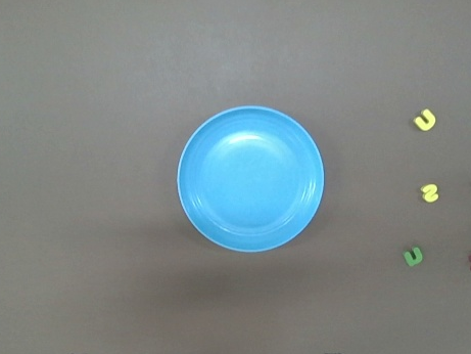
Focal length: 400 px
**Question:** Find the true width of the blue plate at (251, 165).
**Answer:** roughly 19.7 cm

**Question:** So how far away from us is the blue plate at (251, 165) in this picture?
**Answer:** roughly 55.1 cm

